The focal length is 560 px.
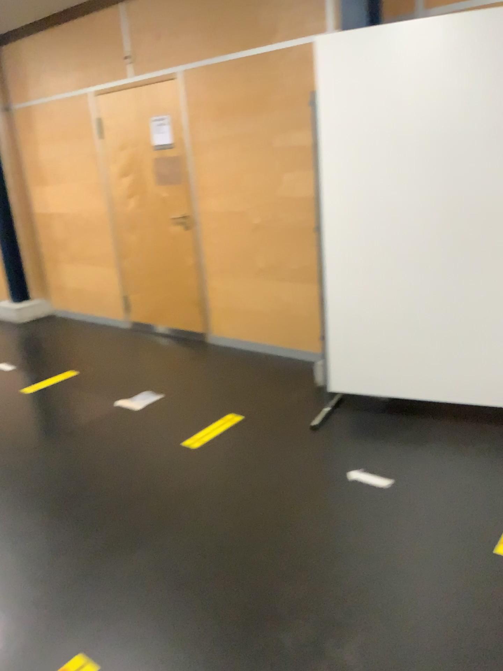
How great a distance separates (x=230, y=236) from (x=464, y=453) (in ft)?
7.50

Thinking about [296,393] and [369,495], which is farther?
[296,393]

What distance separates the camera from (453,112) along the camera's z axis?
251cm

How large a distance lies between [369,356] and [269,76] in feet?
6.23

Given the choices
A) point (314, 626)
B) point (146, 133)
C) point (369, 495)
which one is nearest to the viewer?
point (314, 626)

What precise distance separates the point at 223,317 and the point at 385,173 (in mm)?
2051

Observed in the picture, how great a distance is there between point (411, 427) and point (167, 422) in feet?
4.46

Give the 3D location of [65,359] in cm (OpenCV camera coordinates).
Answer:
(-147, 25, 445)

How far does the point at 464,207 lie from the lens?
2.62 meters

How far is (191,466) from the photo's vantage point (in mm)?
2750

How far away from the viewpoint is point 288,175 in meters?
3.77

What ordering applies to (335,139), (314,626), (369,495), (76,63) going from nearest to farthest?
(314,626) → (369,495) → (335,139) → (76,63)

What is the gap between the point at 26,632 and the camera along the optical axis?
6.07 ft

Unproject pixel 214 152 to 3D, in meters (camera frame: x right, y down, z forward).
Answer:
(-0.26, -1.27, 4.03)

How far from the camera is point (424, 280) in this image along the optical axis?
2.78 m

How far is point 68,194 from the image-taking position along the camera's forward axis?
499 cm

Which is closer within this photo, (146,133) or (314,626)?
(314,626)

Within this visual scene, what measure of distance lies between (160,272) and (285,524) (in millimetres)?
2771

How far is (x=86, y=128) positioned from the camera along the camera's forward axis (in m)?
4.63

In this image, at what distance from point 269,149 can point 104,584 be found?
2.82m

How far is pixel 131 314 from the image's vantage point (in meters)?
4.89

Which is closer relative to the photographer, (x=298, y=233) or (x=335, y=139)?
(x=335, y=139)

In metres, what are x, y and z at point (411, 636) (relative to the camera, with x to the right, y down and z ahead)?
(0.49, 0.94, 1.70)
